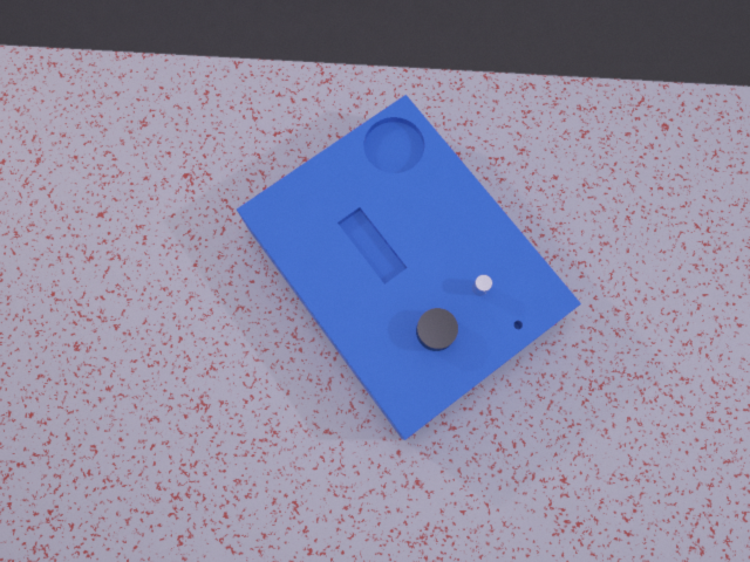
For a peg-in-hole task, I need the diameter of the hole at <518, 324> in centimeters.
0.6 centimeters.
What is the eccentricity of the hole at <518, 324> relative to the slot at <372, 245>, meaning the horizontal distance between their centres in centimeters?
10.9 centimeters.
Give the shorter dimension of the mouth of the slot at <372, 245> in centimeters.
1.9 centimeters.
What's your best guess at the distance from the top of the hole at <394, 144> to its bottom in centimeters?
0.7 centimeters.
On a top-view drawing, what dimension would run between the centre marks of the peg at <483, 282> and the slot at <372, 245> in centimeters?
7.7 centimeters.
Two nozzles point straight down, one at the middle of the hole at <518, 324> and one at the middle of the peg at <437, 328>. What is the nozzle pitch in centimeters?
5.4 centimeters.
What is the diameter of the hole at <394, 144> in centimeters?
4.3 centimeters.
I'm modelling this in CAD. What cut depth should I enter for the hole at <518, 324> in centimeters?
1.1 centimeters.
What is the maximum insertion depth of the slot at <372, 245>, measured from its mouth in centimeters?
0.7 centimeters.
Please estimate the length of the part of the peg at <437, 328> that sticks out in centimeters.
1.4 centimeters.
